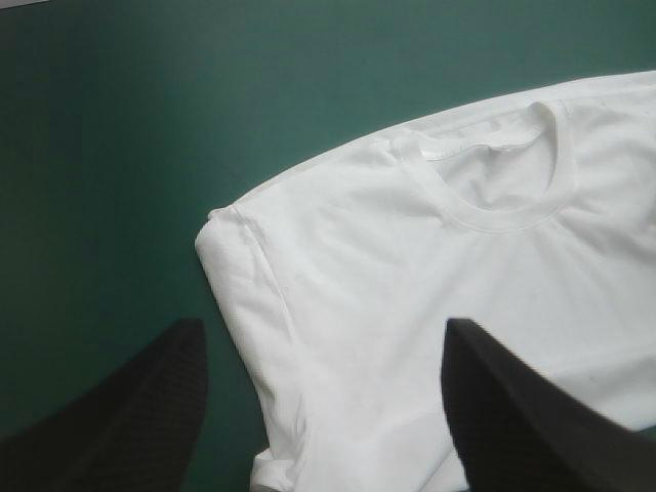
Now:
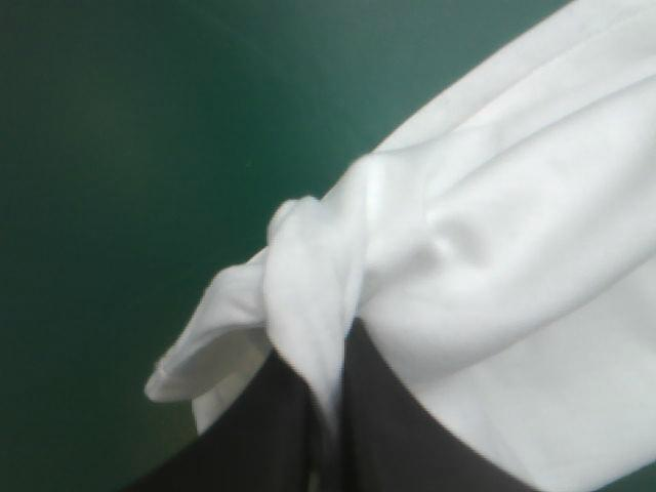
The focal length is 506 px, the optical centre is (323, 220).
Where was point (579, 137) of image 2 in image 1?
[341, 210]
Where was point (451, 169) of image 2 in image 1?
[297, 216]
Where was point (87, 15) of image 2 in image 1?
[156, 146]
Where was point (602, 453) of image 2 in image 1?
[341, 318]
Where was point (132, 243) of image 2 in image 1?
[162, 233]
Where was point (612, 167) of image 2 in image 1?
[350, 220]
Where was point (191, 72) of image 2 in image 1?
[199, 172]
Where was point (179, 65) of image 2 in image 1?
[194, 169]
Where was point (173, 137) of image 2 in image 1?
[187, 195]
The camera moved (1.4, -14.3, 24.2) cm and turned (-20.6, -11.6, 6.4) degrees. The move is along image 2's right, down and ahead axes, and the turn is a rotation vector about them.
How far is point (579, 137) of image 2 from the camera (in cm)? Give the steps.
Same point in image 1: (341, 210)
Lens distortion: small
With the camera's turn undone = (341, 210) rotated by (20.6, 11.6, -6.4) degrees = (440, 6)
Parallax in x = 440 - 579 = -139 px
Pixels from centre = 440 - 323 = 117 px
Depth = (focal length × move right - pixels from centre × move ahead) / parallax = (506 × 1.4 - 117 × 24.2) / (-139) = (708.4 - 2831.4) / (-139) = -2123 / (-139) = 15.3 cm
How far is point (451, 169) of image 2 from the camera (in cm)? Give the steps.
Same point in image 1: (297, 216)
Lens distortion: small
With the camera's turn undone = (297, 216) rotated by (20.6, 11.6, -6.4) degrees = (392, 21)
Parallax in y = 21 - 169 = -148 px
Pixels from centre = 21 - 220 = -199 px
Depth = (focal length × move down - pixels from centre × move ahead) / parallax = (506 × (-14.3) - (-199) × 24.2) / (-148) = (-7235.8 - (-4815.8)) / (-148) = -2420 / (-148) = 16.4 cm
